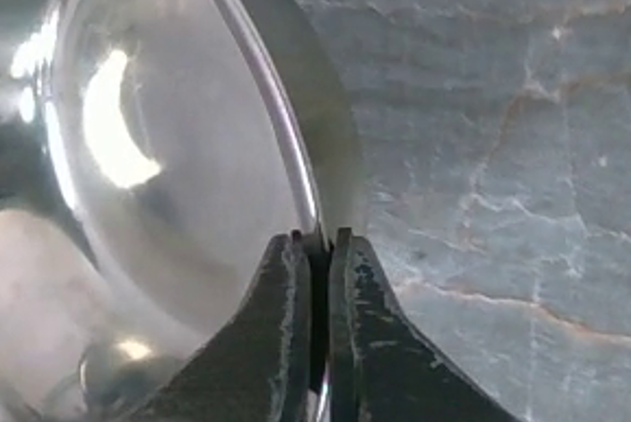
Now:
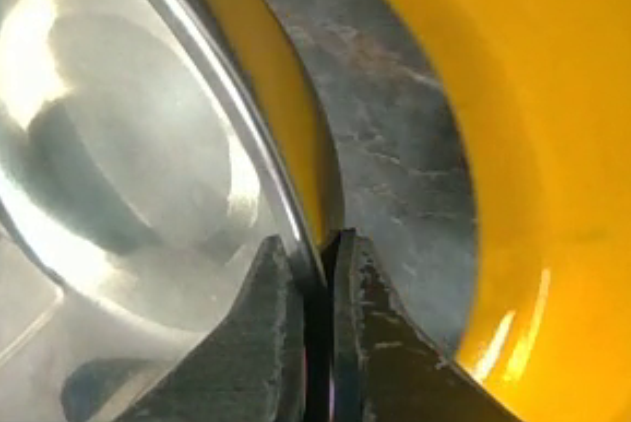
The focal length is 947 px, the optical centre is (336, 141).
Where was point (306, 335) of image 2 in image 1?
on the gripper
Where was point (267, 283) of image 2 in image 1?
on the gripper
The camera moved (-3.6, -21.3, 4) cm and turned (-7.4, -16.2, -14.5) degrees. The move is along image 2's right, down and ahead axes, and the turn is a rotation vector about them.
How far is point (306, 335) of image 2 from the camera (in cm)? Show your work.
Match in image 1: it moves with the camera, so can't triangulate
Depth ≈ 10.1 cm
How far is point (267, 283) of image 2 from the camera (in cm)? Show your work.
Match in image 1: it moves with the camera, so can't triangulate
Depth ≈ 12.0 cm
